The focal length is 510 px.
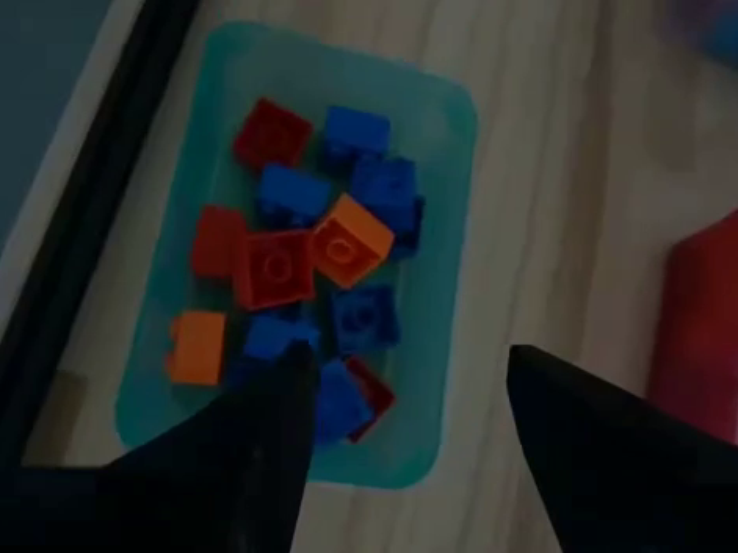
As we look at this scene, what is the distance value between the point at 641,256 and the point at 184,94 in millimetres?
296

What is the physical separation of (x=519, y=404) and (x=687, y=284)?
0.271 meters

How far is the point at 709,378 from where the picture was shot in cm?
27.2

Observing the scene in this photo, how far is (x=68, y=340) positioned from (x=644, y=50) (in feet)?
1.345

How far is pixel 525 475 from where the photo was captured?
0.931ft

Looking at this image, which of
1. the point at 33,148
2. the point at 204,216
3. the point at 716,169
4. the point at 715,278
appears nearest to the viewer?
the point at 204,216

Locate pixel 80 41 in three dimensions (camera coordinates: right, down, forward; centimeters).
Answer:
(-62.3, -50.8, 109.8)

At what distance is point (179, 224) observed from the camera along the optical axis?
223 millimetres

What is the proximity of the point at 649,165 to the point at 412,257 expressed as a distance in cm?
19.9

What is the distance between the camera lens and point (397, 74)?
23.8 cm

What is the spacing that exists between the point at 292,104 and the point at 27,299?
0.155 metres

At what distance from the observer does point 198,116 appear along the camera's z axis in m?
0.219

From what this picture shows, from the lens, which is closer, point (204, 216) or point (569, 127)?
point (204, 216)

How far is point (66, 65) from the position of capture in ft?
3.554

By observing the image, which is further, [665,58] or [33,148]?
[33,148]

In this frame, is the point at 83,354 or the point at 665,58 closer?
the point at 83,354

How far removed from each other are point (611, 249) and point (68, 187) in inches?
12.26

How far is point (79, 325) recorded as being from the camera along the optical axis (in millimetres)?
243

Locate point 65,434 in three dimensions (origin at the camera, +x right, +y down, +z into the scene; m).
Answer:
(-0.141, 0.073, 0.234)

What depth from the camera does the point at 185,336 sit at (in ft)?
0.734

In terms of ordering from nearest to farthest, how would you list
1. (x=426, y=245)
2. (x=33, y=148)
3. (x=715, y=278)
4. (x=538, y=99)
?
(x=426, y=245)
(x=715, y=278)
(x=538, y=99)
(x=33, y=148)

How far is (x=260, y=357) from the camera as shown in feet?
0.748

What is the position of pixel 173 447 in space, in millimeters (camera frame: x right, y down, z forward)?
(-24, 21, 62)
